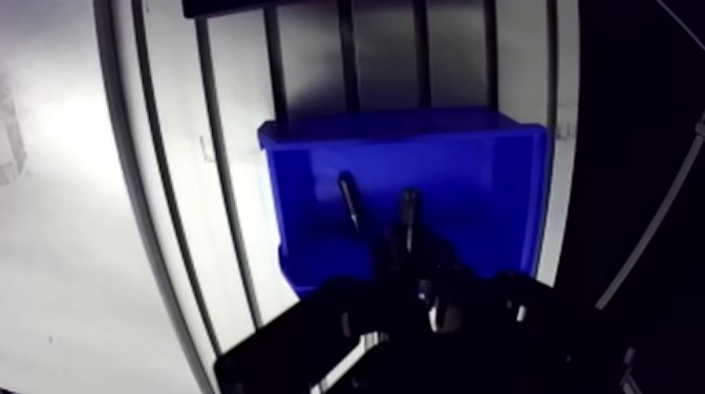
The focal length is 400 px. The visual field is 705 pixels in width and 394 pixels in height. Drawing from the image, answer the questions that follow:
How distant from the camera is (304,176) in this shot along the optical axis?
28.3 centimetres

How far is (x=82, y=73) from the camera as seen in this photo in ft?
0.825

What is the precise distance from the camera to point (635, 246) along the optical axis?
1310mm

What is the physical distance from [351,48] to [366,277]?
0.154 m

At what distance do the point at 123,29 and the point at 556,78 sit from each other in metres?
0.328

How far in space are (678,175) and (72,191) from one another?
1.809 meters

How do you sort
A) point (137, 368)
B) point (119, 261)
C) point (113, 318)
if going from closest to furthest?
point (119, 261), point (113, 318), point (137, 368)

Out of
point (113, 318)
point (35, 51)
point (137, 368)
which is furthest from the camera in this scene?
point (137, 368)

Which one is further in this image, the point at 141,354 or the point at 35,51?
the point at 141,354

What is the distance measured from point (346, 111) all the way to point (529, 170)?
0.421ft

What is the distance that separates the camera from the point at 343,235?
0.301m

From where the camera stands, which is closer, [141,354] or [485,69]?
[485,69]

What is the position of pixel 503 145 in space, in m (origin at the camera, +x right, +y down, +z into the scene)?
(0.114, -0.039, 0.258)

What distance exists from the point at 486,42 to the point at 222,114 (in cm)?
19.6

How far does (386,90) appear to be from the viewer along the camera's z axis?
0.267 m

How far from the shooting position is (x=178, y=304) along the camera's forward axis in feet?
1.140

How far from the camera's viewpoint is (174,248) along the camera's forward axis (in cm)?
32.3

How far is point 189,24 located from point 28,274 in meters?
0.310

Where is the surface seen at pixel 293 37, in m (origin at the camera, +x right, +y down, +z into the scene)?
(-0.030, -0.110, 0.254)

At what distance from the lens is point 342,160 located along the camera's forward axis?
28.5 cm

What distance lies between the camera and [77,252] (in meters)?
0.315

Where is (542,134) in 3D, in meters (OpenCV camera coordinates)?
(0.114, -0.037, 0.201)
